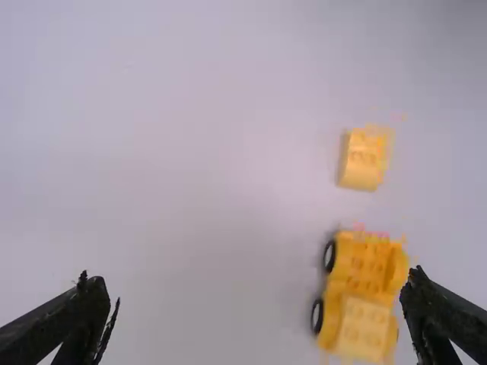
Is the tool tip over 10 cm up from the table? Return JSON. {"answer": true}
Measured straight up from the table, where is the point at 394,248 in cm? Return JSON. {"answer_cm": 2.3}
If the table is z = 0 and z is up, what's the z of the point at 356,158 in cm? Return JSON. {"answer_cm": 2.1}
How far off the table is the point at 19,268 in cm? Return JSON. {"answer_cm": 0.0}
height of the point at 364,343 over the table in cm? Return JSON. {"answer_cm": 3.9}
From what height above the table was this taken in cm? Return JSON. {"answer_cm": 25.7}
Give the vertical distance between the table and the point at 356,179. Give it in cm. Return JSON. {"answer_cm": 1.9}
